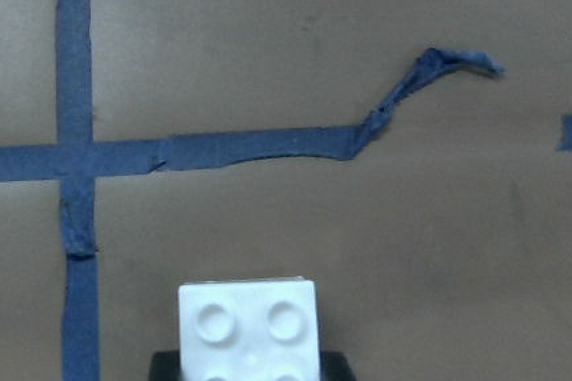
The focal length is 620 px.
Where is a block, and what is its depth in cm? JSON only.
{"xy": [248, 333], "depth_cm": 14.1}
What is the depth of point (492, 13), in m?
0.178
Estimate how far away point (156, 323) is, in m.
0.167
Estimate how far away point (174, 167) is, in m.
0.173
